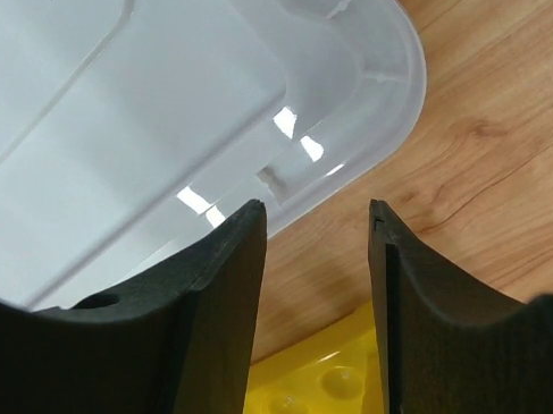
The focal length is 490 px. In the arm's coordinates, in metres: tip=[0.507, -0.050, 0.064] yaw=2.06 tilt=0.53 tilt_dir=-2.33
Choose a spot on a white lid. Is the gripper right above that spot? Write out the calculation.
White lid: at (88, 110)
Going straight down, the gripper lands at: (337, 169)
Gap right in the image ~ -0.096 m
Gap up in the image ~ 0.019 m
Image right, in the arm's axes = (cos(yaw), sin(yaw)) = (cos(2.06), sin(2.06)) = (-0.470, 0.883)
Image up, in the arm's axes = (-sin(yaw), cos(yaw)) = (-0.883, -0.470)
Move = gap right * image right + gap up * image up = -0.096 * (-0.470, 0.883) + 0.019 * (-0.883, -0.470) = (0.028, -0.094) m
Goal = tip + move = (0.507, -0.050) + (0.028, -0.094) = (0.535, -0.144) m
Length of the move = sqrt(0.028**2 + (-0.094)**2) = 0.098 m
Lined up (within 0.02 m)? 0.098 >= 0.02, so no
